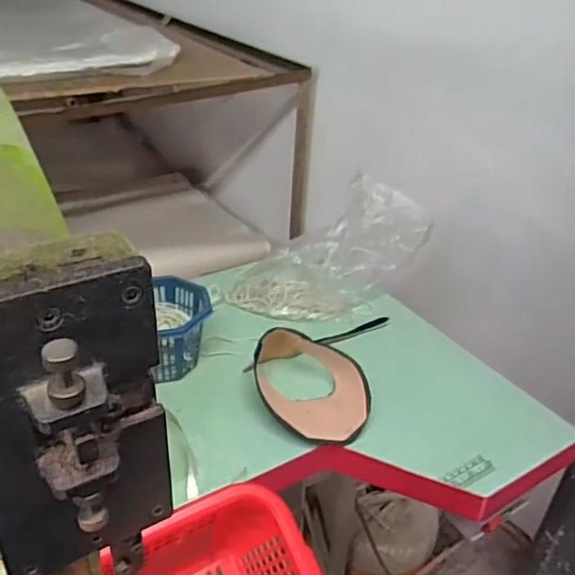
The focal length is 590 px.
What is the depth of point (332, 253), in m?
0.808
